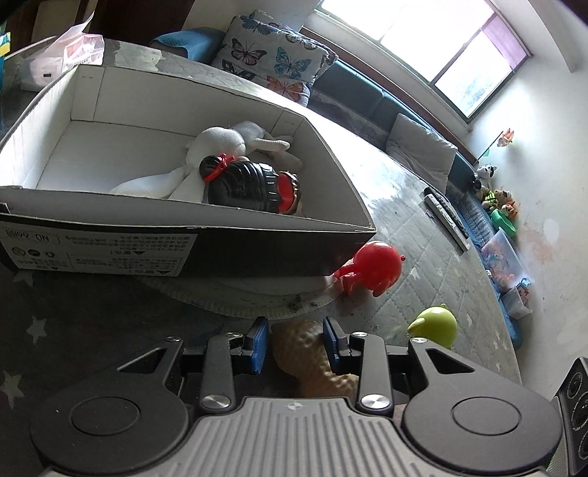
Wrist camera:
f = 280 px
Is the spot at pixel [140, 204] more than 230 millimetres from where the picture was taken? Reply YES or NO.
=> NO
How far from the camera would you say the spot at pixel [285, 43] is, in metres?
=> 1.173 metres
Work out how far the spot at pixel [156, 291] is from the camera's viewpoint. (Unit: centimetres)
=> 16.4 centimetres
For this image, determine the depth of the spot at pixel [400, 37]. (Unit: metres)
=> 1.831 metres
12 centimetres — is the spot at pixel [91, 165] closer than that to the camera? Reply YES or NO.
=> NO
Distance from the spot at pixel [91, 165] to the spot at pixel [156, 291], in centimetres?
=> 13.5 centimetres
